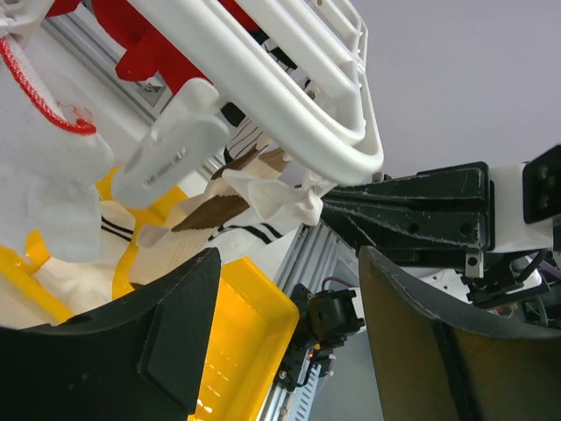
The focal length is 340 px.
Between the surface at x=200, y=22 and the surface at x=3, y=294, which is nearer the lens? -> surface at x=200, y=22
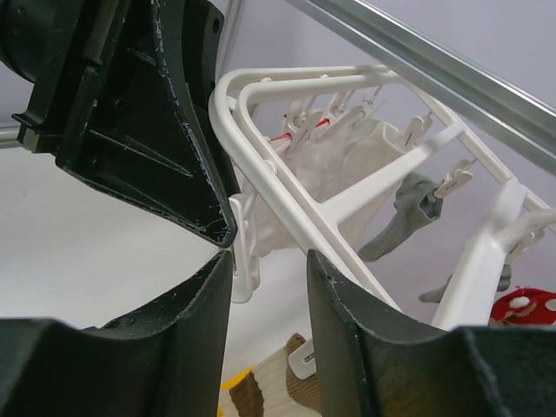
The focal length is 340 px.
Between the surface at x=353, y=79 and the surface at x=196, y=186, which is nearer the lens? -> surface at x=196, y=186
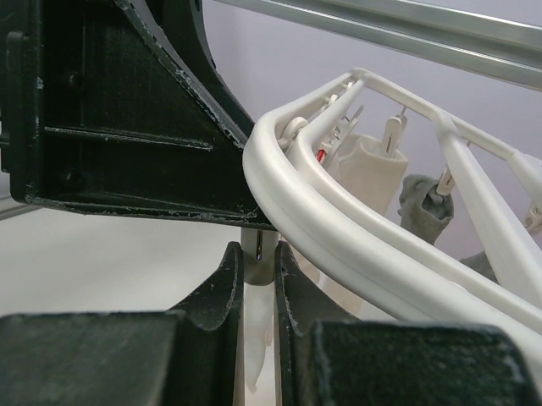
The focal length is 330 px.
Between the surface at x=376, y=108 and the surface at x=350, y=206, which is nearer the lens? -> surface at x=350, y=206
